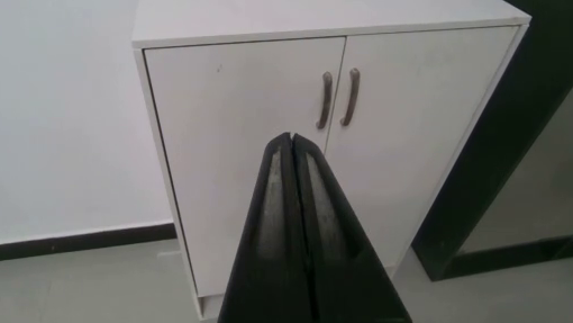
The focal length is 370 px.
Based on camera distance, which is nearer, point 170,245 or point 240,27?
point 240,27

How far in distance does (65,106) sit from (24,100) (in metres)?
0.08

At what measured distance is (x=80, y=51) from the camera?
2.254 feet

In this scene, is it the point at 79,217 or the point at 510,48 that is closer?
the point at 510,48

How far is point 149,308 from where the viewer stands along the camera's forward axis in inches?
39.38

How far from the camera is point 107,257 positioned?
1080 mm

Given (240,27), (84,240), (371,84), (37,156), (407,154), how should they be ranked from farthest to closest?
(84,240) → (37,156) → (407,154) → (371,84) → (240,27)

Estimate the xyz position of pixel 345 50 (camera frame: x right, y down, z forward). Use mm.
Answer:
(77, -148, 492)

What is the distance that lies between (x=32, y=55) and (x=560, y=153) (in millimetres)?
1084

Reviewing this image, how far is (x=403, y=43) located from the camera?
50.7 centimetres

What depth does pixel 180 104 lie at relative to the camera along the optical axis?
0.48 m

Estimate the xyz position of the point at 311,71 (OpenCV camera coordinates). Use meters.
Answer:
(0.033, -0.122, 0.501)

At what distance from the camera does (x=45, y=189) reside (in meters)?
0.90

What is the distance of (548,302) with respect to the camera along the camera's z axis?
115.6 cm

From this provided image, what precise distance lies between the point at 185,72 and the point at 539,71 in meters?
0.63

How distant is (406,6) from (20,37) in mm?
675

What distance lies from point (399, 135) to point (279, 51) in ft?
0.91

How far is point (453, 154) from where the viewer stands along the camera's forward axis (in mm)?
701

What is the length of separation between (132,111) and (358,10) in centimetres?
54.7

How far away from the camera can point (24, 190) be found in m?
0.89

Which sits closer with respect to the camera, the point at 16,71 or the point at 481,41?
the point at 481,41

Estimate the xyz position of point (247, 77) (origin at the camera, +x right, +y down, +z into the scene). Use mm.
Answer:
(-51, -111, 478)

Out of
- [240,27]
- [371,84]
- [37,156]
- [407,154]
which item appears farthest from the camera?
[37,156]
